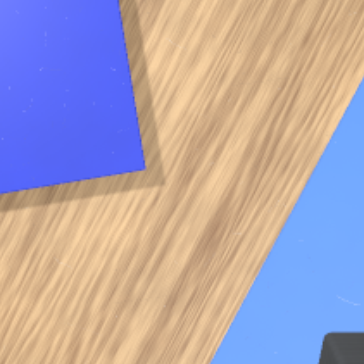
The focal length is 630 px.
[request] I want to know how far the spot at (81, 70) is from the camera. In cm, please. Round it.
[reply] Somewhere near 38 cm.
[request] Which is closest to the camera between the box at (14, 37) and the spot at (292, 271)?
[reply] The closer one is the box at (14, 37).
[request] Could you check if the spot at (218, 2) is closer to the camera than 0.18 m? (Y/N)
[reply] N
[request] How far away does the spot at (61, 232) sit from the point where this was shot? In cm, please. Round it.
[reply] Its depth is about 41 cm.
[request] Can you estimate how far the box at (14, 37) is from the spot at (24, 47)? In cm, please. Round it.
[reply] ~1 cm
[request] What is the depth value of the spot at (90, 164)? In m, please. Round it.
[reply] 0.38 m.
